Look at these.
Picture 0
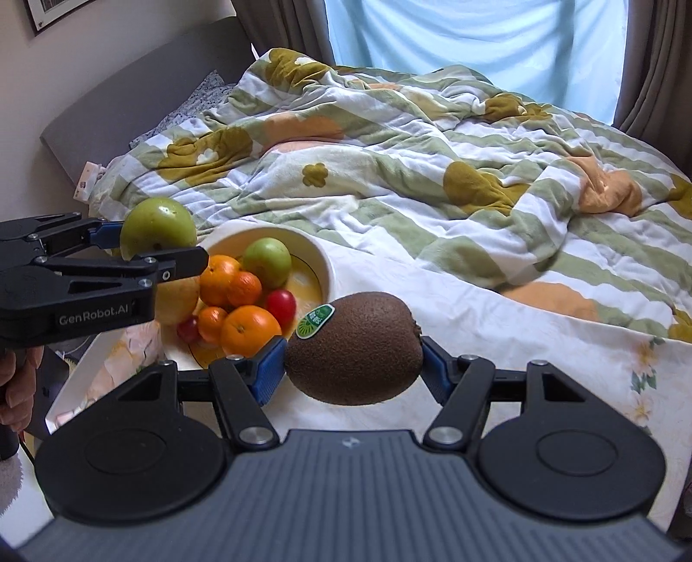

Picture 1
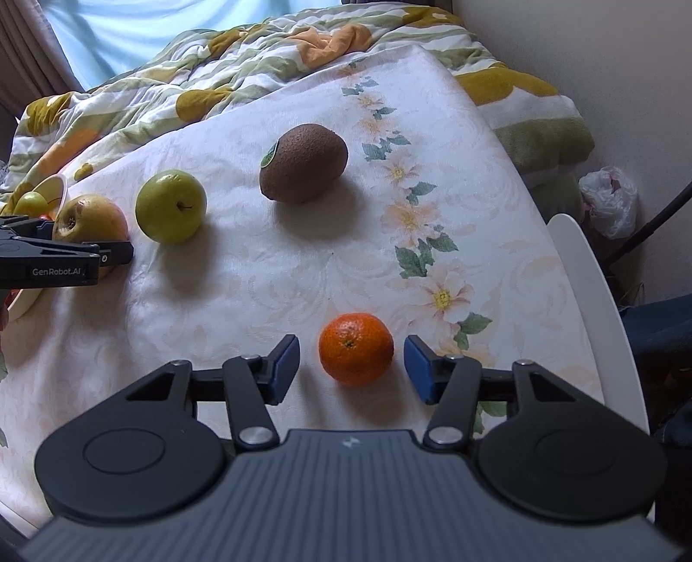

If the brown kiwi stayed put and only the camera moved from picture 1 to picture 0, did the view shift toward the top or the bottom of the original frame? The top.
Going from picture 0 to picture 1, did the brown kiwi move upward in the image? Yes.
